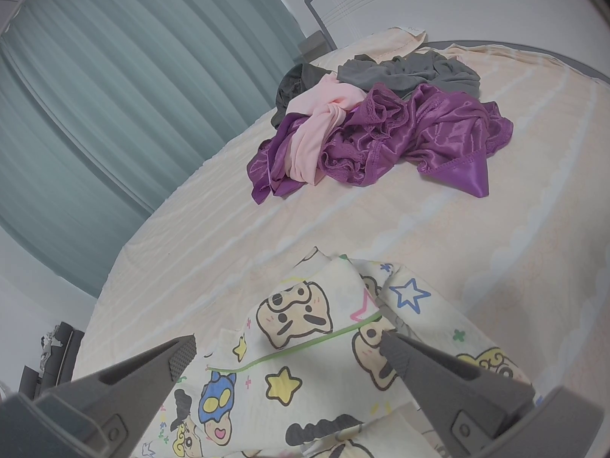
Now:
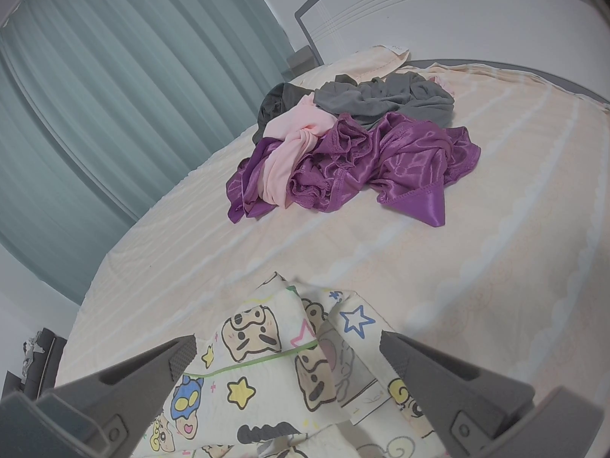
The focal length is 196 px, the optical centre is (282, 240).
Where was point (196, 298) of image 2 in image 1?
[222, 281]
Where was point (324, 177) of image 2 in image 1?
[358, 149]
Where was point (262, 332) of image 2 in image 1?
[307, 312]
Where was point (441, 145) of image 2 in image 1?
[479, 115]
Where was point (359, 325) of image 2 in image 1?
[413, 299]
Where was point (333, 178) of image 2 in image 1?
[367, 150]
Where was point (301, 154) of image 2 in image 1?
[331, 128]
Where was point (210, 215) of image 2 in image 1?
[231, 199]
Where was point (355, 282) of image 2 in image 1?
[403, 254]
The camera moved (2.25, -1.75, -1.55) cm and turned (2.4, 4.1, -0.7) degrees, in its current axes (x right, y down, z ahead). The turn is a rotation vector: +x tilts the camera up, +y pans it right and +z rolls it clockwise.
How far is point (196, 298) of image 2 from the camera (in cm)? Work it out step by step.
Match in image 1: (222, 281)
Lens distortion: too large to triangulate
Estimated depth ≈ 25.8 cm
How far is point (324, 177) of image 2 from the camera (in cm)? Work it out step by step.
Match in image 1: (358, 149)
Lens distortion: too large to triangulate
Estimated depth ≈ 23.8 cm
